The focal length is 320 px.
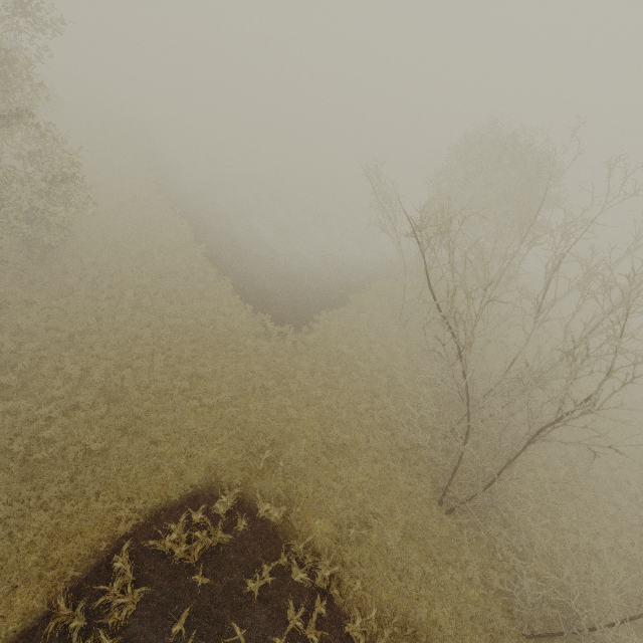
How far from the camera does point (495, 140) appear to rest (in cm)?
2033

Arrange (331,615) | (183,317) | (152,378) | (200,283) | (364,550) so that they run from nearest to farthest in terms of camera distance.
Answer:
(331,615)
(364,550)
(152,378)
(183,317)
(200,283)

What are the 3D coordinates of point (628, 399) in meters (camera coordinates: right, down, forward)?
(19.85, 5.04, 20.80)

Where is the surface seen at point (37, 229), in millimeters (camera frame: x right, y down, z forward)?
(-14760, -4781, 16719)

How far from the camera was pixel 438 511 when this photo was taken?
13.5m

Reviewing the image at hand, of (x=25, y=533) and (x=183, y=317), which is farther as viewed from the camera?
(x=183, y=317)

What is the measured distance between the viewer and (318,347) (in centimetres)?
1855

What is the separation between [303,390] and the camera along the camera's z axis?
16438 mm

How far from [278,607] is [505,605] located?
820 centimetres

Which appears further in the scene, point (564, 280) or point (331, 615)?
point (564, 280)

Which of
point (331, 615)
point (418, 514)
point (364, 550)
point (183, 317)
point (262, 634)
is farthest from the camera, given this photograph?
point (183, 317)

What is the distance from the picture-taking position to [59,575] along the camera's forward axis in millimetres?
9672

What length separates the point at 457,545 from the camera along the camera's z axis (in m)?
12.6

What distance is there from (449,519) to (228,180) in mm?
34092

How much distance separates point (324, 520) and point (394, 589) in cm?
318

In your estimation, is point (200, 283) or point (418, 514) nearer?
point (418, 514)

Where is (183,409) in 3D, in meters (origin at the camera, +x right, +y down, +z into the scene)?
(-6.14, 3.91, 14.28)

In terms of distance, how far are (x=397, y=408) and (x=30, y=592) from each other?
14896mm
